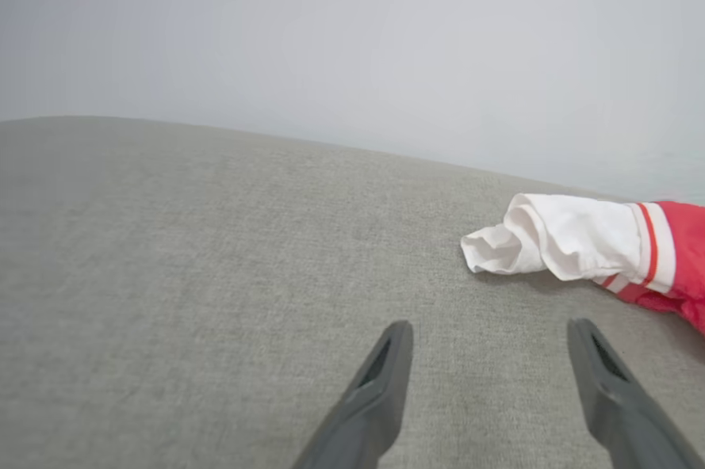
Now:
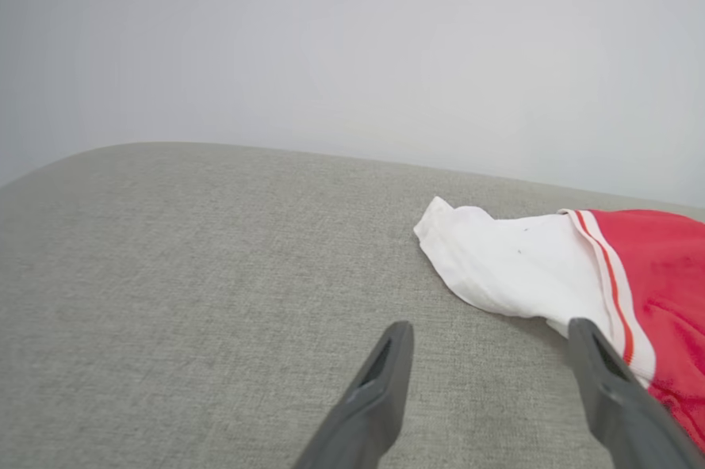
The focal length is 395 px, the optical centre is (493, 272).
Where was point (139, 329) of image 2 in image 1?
[70, 353]
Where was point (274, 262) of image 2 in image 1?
[226, 269]
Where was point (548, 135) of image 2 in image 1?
[515, 124]
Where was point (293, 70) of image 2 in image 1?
[237, 39]
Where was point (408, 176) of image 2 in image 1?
[371, 166]
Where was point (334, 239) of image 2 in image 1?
[293, 241]
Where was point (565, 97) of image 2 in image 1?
[533, 85]
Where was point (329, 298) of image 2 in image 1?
[292, 311]
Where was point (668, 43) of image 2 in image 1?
[638, 36]
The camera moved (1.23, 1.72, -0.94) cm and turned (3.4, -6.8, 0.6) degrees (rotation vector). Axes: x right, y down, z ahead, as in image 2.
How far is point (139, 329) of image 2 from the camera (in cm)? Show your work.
Match in image 1: (70, 353)
Lens distortion: too large to triangulate
Depth by eye: about 17.7 cm
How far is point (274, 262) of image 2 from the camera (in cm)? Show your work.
Match in image 1: (226, 269)
Lens distortion: small
Without the rotation = (226, 269) rotated by (-3.4, 6.8, -0.6) degrees = (289, 294)
Parallax in y = 294 - 262 = 32 px
Pixels from centre = 294 - 272 = 22 px
Depth = (focal length * move down - pixels from centre * move ahead) / parallax = (395 * 1.72 - 22 * (-0.94)) / 32 = (679.4 - (-20.68)) / 32 = 700.08 / 32 = 21.9 cm
